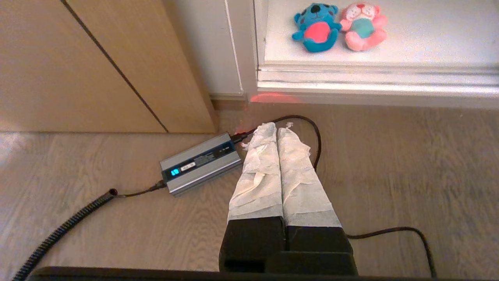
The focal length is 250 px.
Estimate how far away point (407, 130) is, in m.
0.792
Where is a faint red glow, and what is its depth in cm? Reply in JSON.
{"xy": [273, 98], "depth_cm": 85.6}
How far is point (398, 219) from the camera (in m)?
0.687
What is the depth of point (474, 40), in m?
0.802
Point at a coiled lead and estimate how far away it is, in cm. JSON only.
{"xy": [58, 230], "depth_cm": 73.4}
